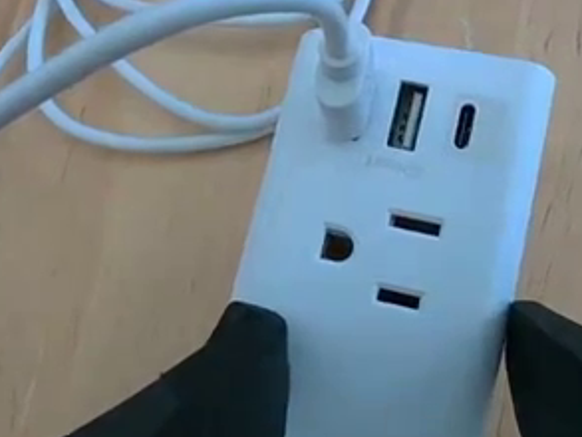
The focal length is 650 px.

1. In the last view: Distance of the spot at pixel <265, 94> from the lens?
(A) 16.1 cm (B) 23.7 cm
A
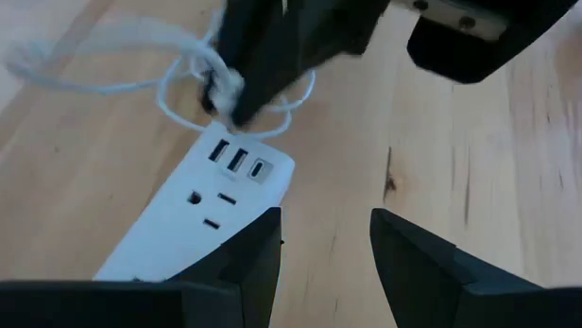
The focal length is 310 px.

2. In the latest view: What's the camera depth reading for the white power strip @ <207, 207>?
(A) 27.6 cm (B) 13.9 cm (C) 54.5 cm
B
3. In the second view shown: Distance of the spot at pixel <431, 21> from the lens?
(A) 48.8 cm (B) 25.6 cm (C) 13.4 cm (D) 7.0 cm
C
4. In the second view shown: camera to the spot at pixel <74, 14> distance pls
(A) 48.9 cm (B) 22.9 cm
B
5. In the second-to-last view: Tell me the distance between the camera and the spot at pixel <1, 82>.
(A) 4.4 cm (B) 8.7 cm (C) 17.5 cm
C
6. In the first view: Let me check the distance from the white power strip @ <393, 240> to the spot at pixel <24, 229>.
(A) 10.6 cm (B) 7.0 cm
A
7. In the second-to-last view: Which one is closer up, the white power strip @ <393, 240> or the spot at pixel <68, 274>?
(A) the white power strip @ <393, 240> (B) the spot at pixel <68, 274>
A
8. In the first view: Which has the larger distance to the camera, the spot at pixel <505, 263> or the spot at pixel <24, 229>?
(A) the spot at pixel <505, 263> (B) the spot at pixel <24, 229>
B
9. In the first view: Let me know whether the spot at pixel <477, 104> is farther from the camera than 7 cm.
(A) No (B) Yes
B
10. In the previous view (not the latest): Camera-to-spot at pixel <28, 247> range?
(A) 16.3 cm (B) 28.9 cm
A
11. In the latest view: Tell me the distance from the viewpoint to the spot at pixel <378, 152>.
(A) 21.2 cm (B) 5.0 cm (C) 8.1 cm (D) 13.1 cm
A
